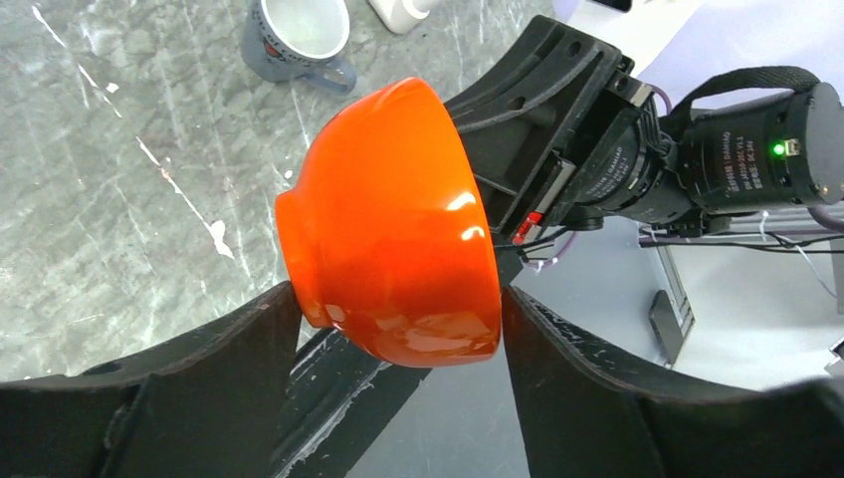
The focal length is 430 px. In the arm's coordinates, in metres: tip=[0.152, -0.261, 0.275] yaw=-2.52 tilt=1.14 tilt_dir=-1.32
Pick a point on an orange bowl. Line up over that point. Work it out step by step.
Orange bowl: pixel (385, 238)
Going straight down, the gripper lands at: (403, 292)
Error right in the picture ≈ -0.024 m
Error up in the picture ≈ 0.015 m
Picture right, in the arm's axes = (cos(yaw), sin(yaw)) = (cos(-2.52), sin(-2.52)) = (-0.813, -0.582)
Picture up, in the arm's axes = (-sin(yaw), cos(yaw)) = (0.582, -0.813)
Move = error right * picture right + error up * picture up = -0.024 * (-0.813, -0.582) + 0.015 * (0.582, -0.813) = (0.028, 0.002) m
New position = tip + move = (0.152, -0.261) + (0.028, 0.002) = (0.180, -0.259) m
Distance to move = sqrt(0.028^2 + 0.002^2) = 0.028 m
Already lined up (within 0.02 m)? 0.028 >= 0.02, so no
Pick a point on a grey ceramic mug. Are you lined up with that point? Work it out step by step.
Grey ceramic mug: pixel (297, 29)
Going straight down, the gripper lands at: (403, 292)
Error right in the picture ≈ 0.024 m (measured in the arm's xy plane; from this camera angle, the point appears left of the landing spot)
Error up in the picture ≈ 0.196 m
Picture right, in the arm's axes = (cos(yaw), sin(yaw)) = (cos(-2.52), sin(-2.52)) = (-0.813, -0.582)
Picture up, in the arm's axes = (-sin(yaw), cos(yaw)) = (0.582, -0.813)
Move = error right * picture right + error up * picture up = 0.024 * (-0.813, -0.582) + 0.196 * (0.582, -0.813) = (0.095, -0.173) m
New position = tip + move = (0.152, -0.261) + (0.095, -0.173) = (0.247, -0.434) m
Distance to move = sqrt(0.095^2 + (-0.173)^2) = 0.197 m
Lined up (within 0.02 m)? 0.197 >= 0.02, so no
